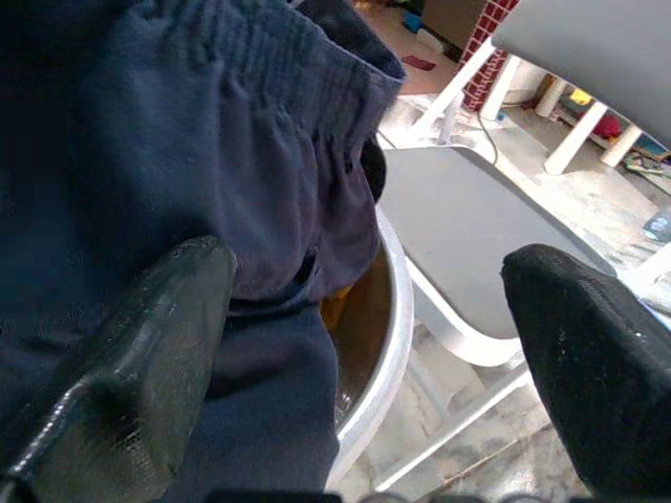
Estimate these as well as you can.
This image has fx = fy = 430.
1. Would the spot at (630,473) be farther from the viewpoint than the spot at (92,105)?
No
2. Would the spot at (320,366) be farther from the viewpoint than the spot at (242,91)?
Yes
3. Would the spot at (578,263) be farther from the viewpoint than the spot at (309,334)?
No
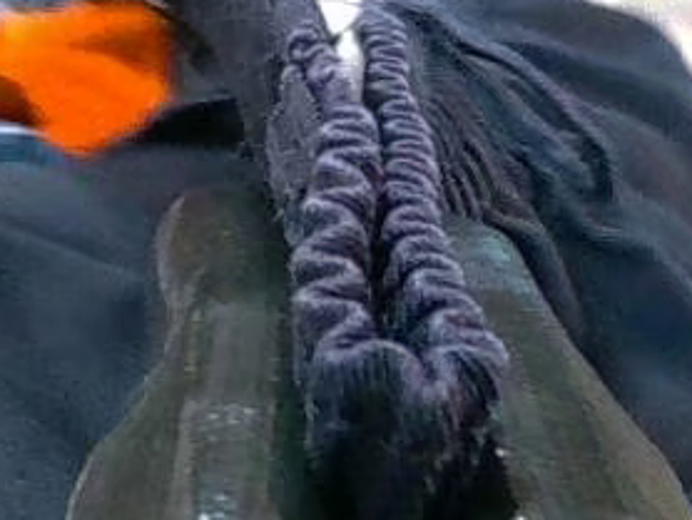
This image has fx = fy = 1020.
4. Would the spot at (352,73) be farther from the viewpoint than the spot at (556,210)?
No
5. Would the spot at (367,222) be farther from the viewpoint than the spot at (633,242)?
No
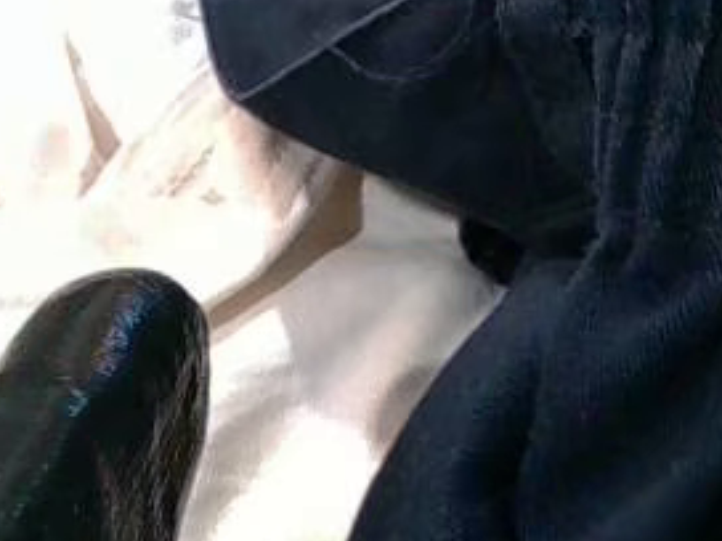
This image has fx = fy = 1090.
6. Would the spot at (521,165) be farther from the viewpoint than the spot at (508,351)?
Yes
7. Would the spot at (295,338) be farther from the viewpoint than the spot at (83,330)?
Yes
